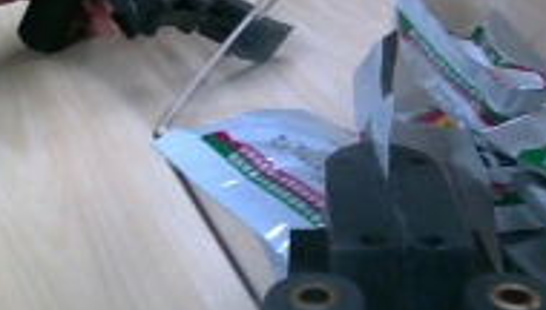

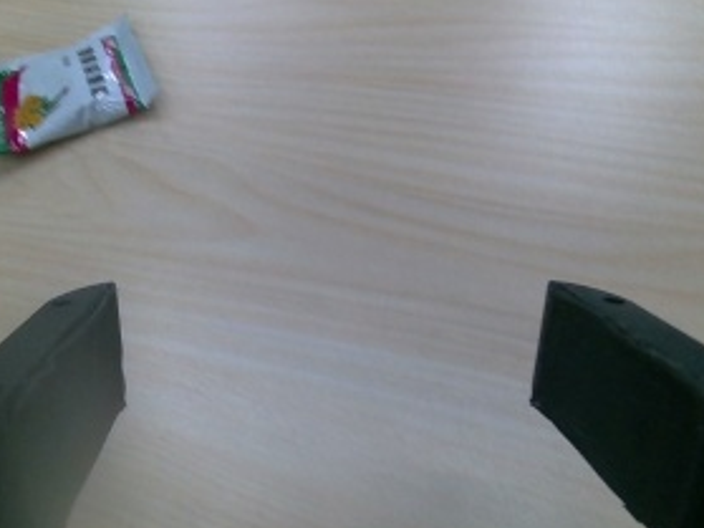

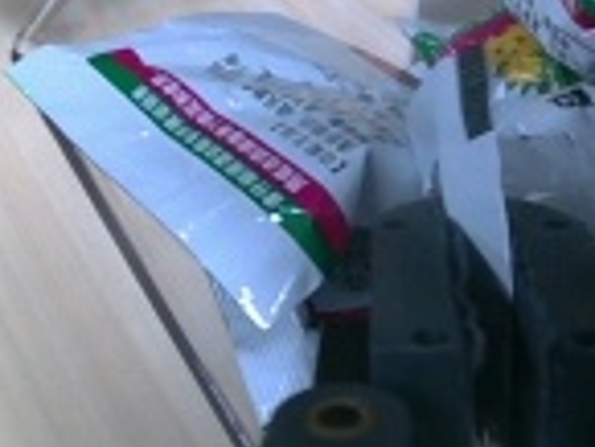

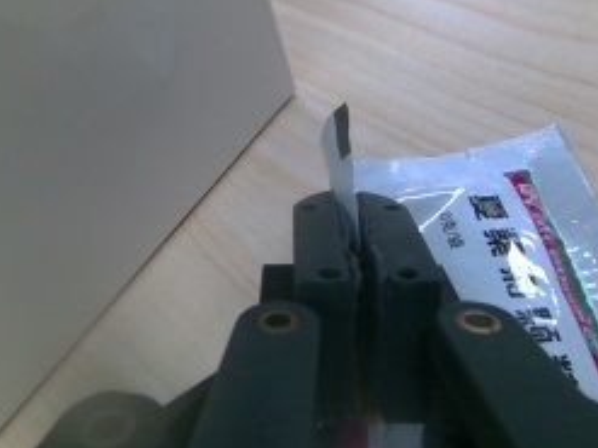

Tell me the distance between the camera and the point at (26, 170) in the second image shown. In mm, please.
209 millimeters
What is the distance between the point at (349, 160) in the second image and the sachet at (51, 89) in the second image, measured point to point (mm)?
134 millimeters
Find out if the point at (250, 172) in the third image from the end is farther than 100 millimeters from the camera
yep
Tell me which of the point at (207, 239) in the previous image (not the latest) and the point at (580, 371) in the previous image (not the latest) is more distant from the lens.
the point at (207, 239) in the previous image (not the latest)
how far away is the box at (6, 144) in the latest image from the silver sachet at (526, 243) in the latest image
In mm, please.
99 millimeters
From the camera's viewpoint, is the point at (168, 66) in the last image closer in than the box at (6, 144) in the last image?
nope
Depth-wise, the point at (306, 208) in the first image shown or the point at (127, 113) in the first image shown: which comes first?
the point at (306, 208) in the first image shown
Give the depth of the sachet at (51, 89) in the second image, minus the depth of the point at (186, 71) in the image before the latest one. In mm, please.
88 millimeters
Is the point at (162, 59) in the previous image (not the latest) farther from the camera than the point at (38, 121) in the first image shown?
nope
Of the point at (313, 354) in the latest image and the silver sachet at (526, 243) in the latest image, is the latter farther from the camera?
yep
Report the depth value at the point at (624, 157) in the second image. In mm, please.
211 millimeters
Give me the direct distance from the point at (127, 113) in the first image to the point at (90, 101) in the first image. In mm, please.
26 millimeters
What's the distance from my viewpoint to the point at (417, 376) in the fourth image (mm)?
79 millimeters
